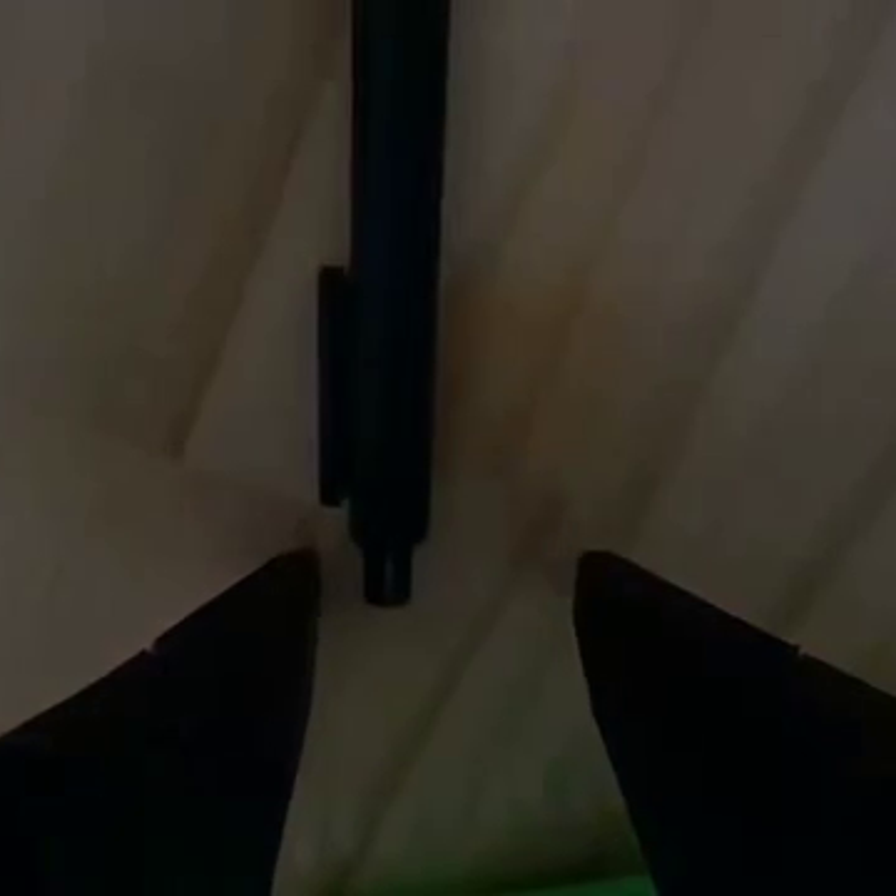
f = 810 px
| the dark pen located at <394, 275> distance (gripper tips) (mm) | 46 |
